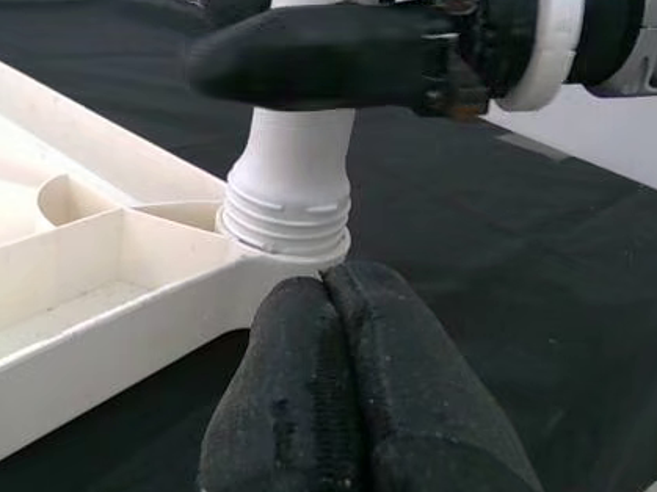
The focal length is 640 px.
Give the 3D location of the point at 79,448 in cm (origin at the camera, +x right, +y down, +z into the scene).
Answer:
(-7.5, 6.1, 19.0)

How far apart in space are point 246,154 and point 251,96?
4.8cm

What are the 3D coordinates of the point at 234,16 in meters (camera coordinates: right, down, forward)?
(-0.034, -0.082, 0.229)

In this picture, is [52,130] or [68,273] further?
[52,130]

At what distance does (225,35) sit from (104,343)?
0.323ft

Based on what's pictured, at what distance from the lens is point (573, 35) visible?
19.6 cm

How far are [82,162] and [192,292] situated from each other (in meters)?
0.136

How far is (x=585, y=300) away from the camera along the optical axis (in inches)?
13.87

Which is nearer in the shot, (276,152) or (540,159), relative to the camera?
(276,152)

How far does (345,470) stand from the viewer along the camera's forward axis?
0.061 m

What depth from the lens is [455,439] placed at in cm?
6.2

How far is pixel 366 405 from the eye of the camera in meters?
0.067

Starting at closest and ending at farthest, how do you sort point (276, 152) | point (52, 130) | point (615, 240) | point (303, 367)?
point (303, 367), point (276, 152), point (52, 130), point (615, 240)

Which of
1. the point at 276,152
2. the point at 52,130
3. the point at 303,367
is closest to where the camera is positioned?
the point at 303,367

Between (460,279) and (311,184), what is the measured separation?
0.147 m

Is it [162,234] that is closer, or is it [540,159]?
[162,234]

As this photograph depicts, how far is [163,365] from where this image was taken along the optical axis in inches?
8.59

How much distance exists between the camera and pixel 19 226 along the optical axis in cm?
24.6

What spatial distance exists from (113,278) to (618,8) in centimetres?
20.1

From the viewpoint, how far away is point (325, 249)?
238 millimetres

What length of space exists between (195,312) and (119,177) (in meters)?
0.108

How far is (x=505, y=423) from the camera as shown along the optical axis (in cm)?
6.7

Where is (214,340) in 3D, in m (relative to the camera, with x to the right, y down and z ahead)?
(-0.043, 0.036, 0.243)
